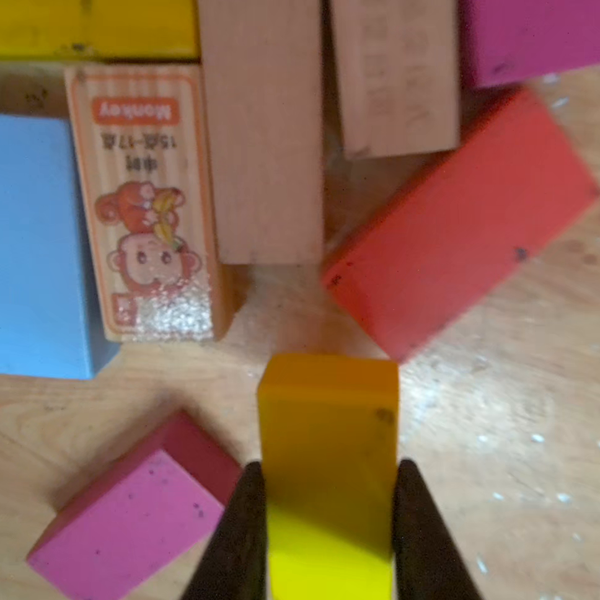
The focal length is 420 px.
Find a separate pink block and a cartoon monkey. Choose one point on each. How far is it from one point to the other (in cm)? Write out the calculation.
Separate pink block: at (131, 527), depth ≈ 11.9 cm
Cartoon monkey: at (147, 209), depth ≈ 9.5 cm
Gap across the image ≈ 8.5 cm
Depth gap = 11.9 - 9.5 = 2.4 cm
Straight-line distance = √(gap across the image² + depth gap²) = √(8.5² + 2.4²) = 8.8 cm
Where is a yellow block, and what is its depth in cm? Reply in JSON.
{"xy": [328, 402], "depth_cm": 7.9}
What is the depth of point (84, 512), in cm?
11.8
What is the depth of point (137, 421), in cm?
12.7
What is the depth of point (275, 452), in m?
0.084
